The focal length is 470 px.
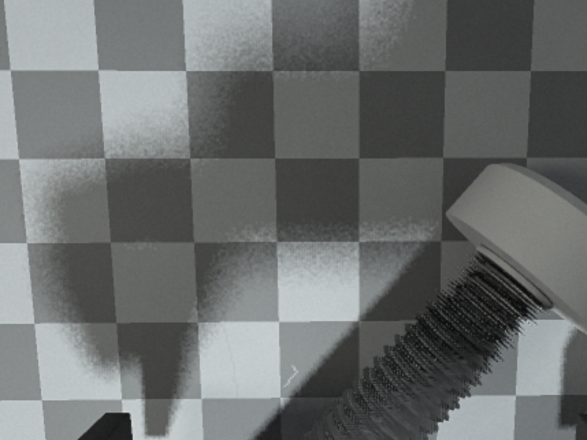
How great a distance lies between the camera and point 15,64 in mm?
119

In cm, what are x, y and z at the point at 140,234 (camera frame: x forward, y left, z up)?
(11.9, 3.6, -0.4)

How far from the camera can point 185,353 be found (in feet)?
0.40

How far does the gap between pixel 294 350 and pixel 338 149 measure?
0.05 meters

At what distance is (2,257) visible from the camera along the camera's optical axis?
12.3cm

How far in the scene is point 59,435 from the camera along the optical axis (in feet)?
0.41

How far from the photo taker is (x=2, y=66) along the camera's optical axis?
0.12 metres

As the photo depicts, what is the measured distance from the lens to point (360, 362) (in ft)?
0.38

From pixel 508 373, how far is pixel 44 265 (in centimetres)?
11.8

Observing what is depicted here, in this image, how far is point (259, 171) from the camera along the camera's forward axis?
0.377 ft

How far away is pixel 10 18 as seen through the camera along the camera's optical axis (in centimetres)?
11.8

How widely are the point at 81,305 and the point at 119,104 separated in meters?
0.05

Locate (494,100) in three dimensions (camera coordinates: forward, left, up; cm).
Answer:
(10.8, -4.7, 2.8)

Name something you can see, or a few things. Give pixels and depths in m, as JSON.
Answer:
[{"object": "bolt", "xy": [435, 362], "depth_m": 0.090}]
